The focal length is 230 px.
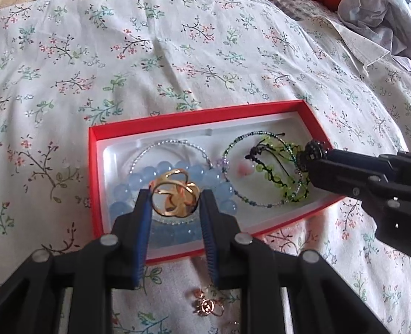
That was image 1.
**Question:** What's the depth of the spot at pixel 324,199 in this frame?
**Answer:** 5.7 inches.

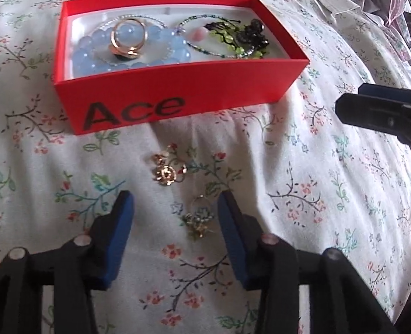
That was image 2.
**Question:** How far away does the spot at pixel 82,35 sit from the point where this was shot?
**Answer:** 4.9 inches.

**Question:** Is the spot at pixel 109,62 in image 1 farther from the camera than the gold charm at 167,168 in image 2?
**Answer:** Yes.

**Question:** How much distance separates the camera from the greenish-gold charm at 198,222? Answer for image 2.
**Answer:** 5.7 inches.

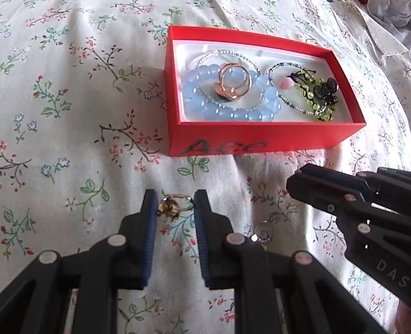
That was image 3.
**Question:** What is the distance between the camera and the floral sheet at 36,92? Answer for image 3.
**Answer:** 6.0 inches.

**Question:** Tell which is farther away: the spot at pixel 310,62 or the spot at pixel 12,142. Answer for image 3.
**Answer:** The spot at pixel 310,62.

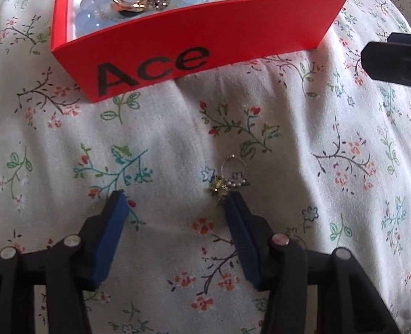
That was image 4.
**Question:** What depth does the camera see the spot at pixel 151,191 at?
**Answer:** 4.7 inches.

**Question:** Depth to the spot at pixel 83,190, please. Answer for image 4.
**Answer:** 4.5 inches.

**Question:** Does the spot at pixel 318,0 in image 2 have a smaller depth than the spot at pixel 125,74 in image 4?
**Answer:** No.

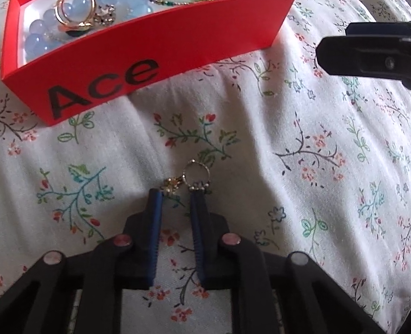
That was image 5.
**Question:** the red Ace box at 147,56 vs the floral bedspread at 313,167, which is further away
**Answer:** The floral bedspread.

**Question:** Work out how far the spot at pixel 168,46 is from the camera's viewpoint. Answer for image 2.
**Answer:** 5.4 inches.

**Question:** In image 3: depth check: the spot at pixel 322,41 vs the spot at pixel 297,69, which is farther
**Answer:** The spot at pixel 322,41.

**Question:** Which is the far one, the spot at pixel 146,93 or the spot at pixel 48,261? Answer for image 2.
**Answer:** The spot at pixel 146,93.

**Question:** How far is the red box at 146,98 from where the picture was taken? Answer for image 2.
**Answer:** 5.2 inches.

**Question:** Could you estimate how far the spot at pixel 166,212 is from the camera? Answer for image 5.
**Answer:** 4.7 inches.

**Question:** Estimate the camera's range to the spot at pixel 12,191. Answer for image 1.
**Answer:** 5.5 inches.

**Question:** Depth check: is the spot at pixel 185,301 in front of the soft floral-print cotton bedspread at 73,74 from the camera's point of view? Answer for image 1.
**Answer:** Yes.

